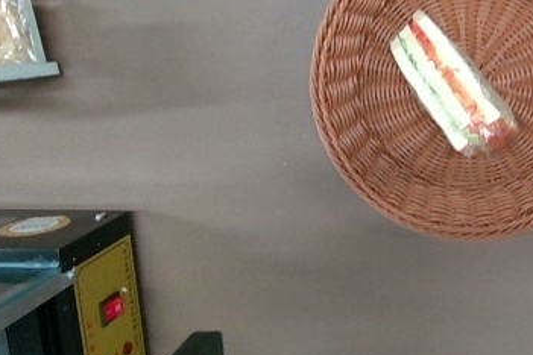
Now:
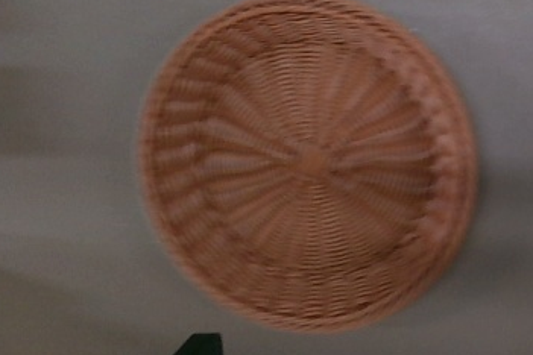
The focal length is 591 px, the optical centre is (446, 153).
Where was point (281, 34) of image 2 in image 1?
out of view
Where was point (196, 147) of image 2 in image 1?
[358, 80]
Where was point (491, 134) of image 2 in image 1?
out of view
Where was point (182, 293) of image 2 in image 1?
[346, 222]
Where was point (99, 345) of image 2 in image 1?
[270, 279]
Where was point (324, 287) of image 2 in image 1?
[487, 199]
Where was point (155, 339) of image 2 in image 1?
[323, 268]
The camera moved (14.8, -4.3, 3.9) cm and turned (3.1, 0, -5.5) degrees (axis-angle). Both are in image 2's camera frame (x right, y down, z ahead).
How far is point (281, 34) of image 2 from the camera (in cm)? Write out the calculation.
Same point in image 1: out of view, so can't triangulate
Depth by eye: about 50.9 cm
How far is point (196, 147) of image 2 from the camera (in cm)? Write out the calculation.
Same point in image 1: (358, 80)
Lens distortion: small
Corrected for the turn = (358, 80) rotated by (-3.1, 0, 5.5) degrees = (364, 104)
Parallax in x = 364 - 196 = 168 px
Pixels from centre = 364 - 446 = -82 px
Depth = (focal length * move right - pixels from centre * move ahead) / parallax = (591 * 14.8 - (-82) * 3.9) / 168 = (8746.8 - (-319.8)) / 168 = 9066.6 / 168 = 54.0 cm
